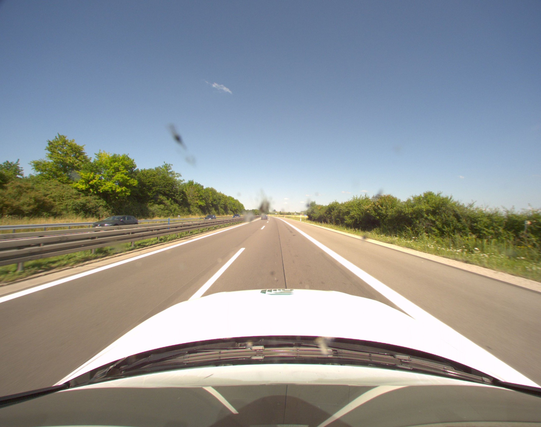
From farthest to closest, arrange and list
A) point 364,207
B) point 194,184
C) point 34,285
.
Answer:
1. point 194,184
2. point 364,207
3. point 34,285

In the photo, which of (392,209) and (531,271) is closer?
(531,271)

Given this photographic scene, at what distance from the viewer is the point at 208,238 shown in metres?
13.3

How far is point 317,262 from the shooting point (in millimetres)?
6241

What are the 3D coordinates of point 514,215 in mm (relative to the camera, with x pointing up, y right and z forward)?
(-109, 9459, 7983)

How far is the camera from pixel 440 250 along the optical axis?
923 cm

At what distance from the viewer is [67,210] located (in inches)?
976

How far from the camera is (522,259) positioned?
6.82m

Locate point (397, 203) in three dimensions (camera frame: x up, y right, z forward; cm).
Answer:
(66, 930, 1534)

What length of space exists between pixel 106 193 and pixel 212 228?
2142 centimetres

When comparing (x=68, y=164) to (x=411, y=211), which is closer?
(x=411, y=211)

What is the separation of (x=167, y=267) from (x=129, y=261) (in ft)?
6.13

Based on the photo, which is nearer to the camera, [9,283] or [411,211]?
[9,283]

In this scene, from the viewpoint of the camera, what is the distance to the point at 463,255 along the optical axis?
7.19 meters

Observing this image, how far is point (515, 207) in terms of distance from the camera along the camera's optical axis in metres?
8.22

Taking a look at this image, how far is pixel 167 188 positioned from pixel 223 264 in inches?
1848

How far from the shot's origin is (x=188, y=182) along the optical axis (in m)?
68.4

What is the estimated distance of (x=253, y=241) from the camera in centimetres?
1166

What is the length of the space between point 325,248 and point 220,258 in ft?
14.5

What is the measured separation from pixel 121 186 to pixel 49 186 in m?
9.95

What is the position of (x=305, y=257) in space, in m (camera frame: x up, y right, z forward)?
(-1.54, 1.06, 6.97)

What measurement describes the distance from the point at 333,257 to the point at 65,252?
824 cm

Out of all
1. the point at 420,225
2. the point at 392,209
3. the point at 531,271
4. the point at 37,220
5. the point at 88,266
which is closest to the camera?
the point at 531,271
